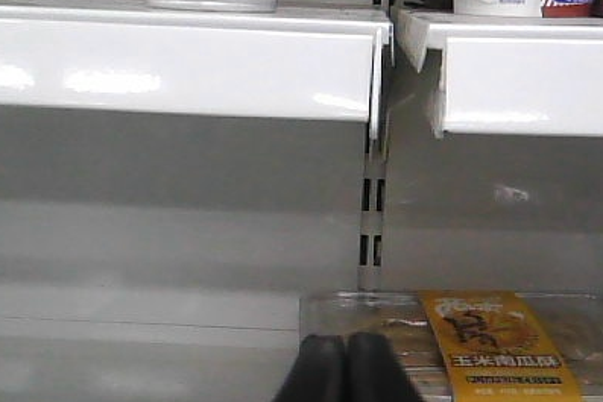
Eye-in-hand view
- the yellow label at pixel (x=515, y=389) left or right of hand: Right.
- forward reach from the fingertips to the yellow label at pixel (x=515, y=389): 25.6 centimeters.
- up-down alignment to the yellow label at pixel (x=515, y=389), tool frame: Down by 18.1 centimeters.
